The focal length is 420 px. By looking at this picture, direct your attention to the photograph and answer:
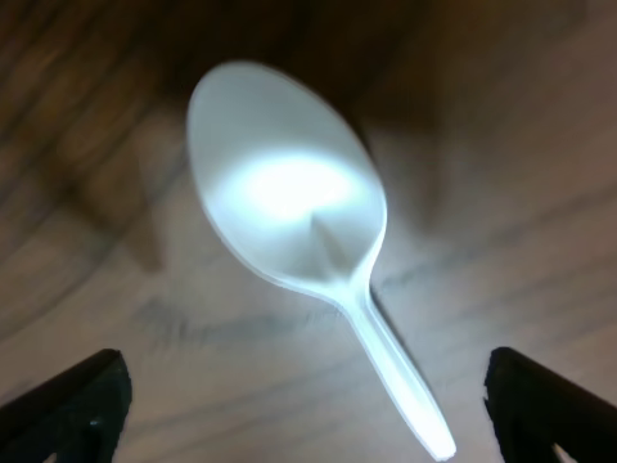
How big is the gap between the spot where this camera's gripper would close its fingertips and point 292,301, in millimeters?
30

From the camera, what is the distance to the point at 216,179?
9.4 cm

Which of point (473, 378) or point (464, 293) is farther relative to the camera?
point (473, 378)

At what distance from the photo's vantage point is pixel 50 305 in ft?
0.375

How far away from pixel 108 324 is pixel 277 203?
0.065 metres

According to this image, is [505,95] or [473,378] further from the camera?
[473,378]

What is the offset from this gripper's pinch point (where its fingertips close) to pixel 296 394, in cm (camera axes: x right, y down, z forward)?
(-0.2, 2.1, 4.7)

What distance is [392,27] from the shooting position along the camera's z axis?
3.41 inches

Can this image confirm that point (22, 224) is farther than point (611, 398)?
No

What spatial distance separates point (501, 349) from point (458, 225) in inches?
1.36

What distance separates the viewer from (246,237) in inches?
3.96

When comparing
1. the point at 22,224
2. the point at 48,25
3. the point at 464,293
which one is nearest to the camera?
the point at 48,25

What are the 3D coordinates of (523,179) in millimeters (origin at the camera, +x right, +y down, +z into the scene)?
(55, -13, 108)

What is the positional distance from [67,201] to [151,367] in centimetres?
5.9

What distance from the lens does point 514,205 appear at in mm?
112

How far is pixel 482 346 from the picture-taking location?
13.8 cm

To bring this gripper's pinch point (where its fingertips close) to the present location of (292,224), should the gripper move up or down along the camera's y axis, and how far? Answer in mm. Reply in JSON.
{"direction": "up", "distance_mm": 36}

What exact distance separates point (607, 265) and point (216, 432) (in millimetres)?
139

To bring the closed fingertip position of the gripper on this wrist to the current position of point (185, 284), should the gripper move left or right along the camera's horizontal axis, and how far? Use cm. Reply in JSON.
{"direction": "left", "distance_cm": 3.2}

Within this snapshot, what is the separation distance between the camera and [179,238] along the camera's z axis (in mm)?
107

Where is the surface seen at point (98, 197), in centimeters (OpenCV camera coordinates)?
(-5.1, -0.8, 9.9)

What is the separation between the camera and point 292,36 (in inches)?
3.37

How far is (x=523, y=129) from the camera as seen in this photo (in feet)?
0.331

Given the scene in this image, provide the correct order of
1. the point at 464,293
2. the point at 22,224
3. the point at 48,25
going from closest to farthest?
the point at 48,25, the point at 22,224, the point at 464,293

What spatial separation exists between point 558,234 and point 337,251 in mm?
65

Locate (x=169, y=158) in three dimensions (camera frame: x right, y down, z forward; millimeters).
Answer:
(-33, -17, 96)

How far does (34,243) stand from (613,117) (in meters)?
0.147
